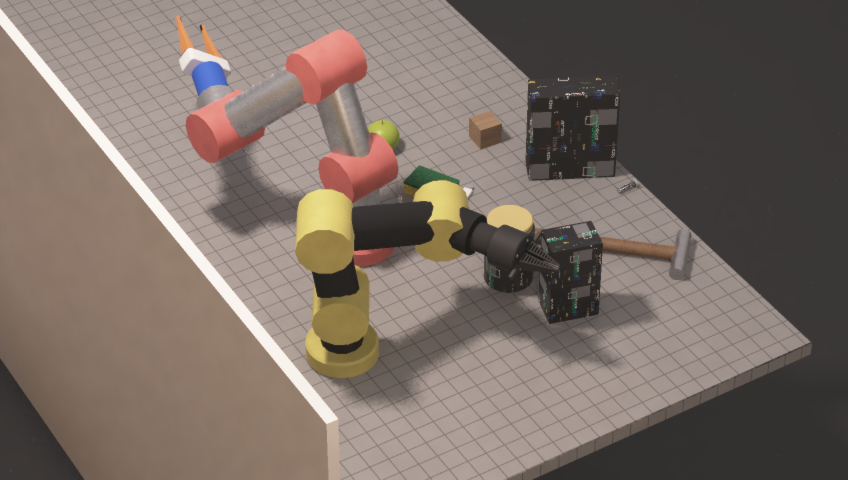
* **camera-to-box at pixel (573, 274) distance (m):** 4.17
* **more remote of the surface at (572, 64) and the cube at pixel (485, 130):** surface at (572, 64)
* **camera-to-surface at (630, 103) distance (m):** 5.95
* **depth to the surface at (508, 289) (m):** 4.28
